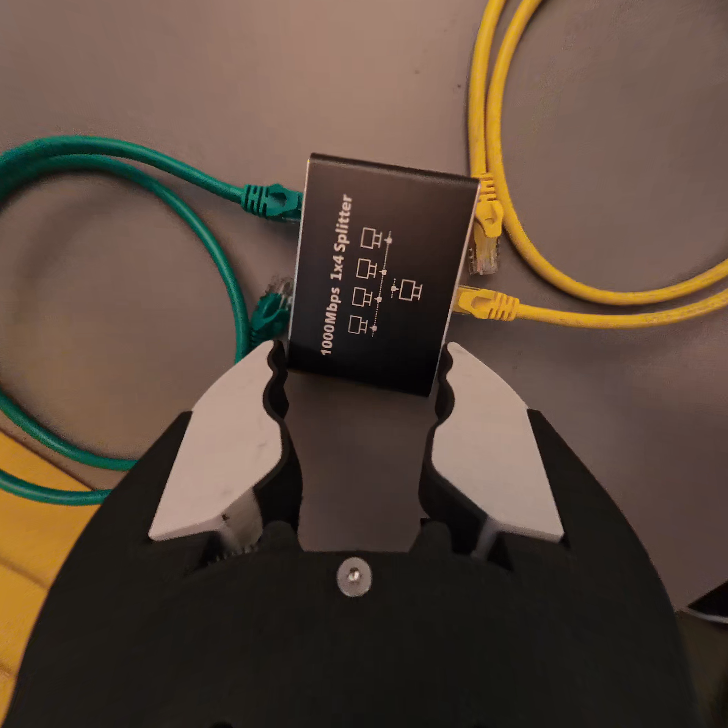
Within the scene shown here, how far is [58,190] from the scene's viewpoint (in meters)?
0.142

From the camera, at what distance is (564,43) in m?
0.119

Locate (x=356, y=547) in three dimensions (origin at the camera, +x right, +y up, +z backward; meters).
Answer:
(-0.004, -0.109, -0.182)

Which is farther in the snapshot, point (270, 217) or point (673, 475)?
point (673, 475)

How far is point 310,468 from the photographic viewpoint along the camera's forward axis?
17.1cm

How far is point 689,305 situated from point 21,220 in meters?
0.309

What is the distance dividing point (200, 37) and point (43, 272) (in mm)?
130

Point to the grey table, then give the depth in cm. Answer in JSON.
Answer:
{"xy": [236, 79], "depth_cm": 12.8}

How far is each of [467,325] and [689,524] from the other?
0.168m

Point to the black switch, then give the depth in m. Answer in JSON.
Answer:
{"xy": [382, 275], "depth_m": 0.113}

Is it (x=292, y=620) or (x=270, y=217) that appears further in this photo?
(x=270, y=217)

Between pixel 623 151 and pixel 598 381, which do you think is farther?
pixel 598 381

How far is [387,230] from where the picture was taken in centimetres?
10.9

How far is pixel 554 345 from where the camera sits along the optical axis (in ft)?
0.486

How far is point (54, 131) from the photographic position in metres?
0.136

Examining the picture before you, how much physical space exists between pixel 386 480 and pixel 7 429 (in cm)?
21.8

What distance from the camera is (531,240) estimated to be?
0.137 metres

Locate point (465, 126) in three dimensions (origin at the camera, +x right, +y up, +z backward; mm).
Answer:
(43, 99, -128)

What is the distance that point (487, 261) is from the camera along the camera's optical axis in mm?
131
